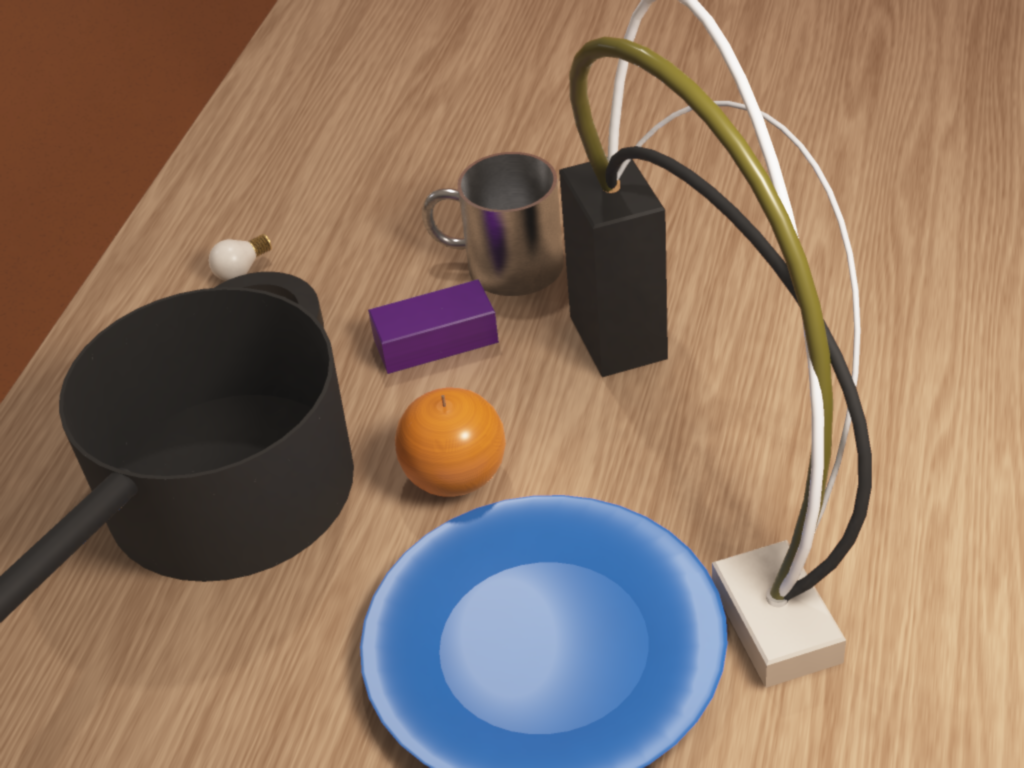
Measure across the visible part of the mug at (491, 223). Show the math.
True size ≈ 11.9 cm
Edges: (486, 156), (497, 294)
Apparent size = √((497 − 486)² + (294 − 156)²) = 138 px
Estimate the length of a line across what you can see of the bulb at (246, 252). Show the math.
True size ≈ 5.8 cm
Edges: (210, 265), (270, 244)
Apparent size = √((270 − 210)² + (265 − 244)²) = 64 px
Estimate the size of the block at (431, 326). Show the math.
True size ≈ 10.0 cm
Edges: (375, 342), (493, 309)
Apparent size = √((493 − 375)² + (342 − 309)²) = 123 px
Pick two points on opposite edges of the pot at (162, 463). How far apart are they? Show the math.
True size ≈ 21.3 cm
Edges: (133, 310), (184, 580)
Apparent size = √((184 − 133)² + (580 − 310)²) = 275 px
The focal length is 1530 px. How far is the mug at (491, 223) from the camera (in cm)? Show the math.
Distance = focal length × true size ÷ apparent size = 1530 × 11.9 ÷ 138 = 131.9 cm
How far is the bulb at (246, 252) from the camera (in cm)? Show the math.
Distance = focal length × true size ÷ apparent size = 1530 × 5.8 ÷ 64 = 138.7 cm
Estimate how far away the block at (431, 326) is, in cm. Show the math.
Distance = focal length × true size ÷ apparent size = 1530 × 10.0 ÷ 123 = 124.4 cm
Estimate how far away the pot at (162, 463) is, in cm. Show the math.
Distance = focal length × true size ÷ apparent size = 1530 × 21.3 ÷ 275 = 118.5 cm
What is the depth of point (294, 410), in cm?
123.3
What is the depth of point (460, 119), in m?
1.518
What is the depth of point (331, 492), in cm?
113.1
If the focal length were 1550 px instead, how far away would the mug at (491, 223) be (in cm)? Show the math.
Distance = focal length × true size ÷ apparent size = 1550 × 11.9 ÷ 138 = 133.7 cm
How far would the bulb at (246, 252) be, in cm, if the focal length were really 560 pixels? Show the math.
Distance = focal length × true size ÷ apparent size = 560 × 5.8 ÷ 64 = 50.8 cm
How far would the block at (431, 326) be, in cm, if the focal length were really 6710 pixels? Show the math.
Distance = focal length × true size ÷ apparent size = 6710 × 10.0 ÷ 123 = 545.5 cm
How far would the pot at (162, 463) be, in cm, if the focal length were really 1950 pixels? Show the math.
Distance = focal length × true size ÷ apparent size = 1950 × 21.3 ÷ 275 = 151.0 cm
